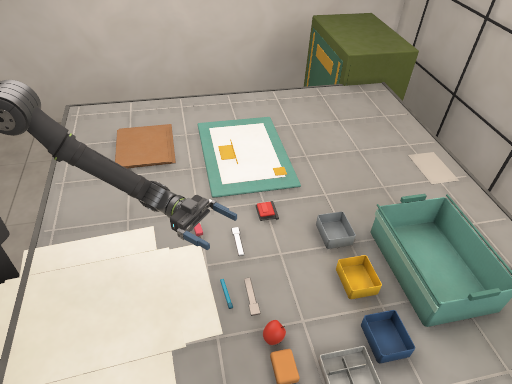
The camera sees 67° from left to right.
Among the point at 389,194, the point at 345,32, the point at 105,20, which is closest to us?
the point at 389,194

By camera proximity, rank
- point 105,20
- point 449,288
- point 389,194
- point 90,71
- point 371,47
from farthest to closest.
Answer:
point 90,71 > point 105,20 > point 371,47 > point 389,194 > point 449,288

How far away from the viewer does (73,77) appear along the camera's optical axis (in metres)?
2.901

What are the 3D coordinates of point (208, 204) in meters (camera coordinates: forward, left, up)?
(1.064, 0.130, -0.034)

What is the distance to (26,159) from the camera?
9.057 feet

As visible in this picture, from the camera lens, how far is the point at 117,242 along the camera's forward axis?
1322 mm

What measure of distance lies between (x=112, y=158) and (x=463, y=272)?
140.4 centimetres

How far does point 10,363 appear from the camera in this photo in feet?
3.333

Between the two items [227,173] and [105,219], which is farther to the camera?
[227,173]

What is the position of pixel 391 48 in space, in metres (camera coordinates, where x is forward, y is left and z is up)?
(2.170, -0.754, 0.798)

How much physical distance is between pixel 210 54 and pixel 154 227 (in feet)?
6.606

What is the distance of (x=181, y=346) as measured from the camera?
1065 millimetres

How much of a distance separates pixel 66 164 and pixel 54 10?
1.554 m

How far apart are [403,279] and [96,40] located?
8.513ft

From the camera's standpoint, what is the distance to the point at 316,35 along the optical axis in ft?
8.166

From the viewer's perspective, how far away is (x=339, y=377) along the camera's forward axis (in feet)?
3.343

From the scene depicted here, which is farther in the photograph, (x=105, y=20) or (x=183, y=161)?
(x=105, y=20)

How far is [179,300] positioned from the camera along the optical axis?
45.99 inches

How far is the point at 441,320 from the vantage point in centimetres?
112.1

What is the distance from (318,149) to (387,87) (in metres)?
0.753

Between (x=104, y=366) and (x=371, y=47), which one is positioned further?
(x=371, y=47)

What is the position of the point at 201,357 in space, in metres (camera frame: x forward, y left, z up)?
(1.049, 0.147, -0.445)

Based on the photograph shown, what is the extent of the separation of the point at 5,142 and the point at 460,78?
3.241m
